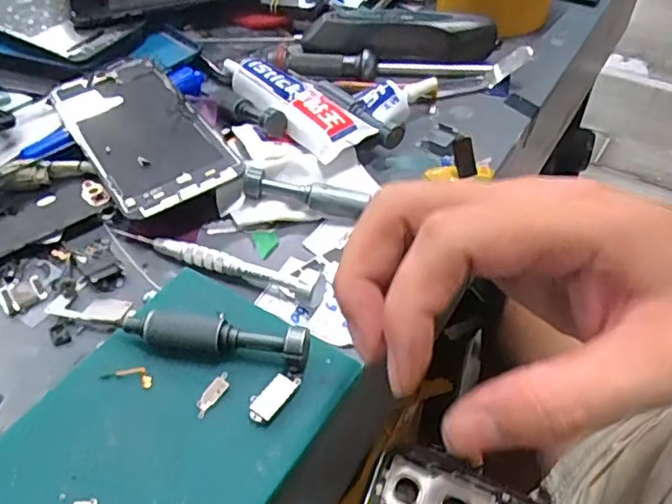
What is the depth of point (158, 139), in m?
0.383
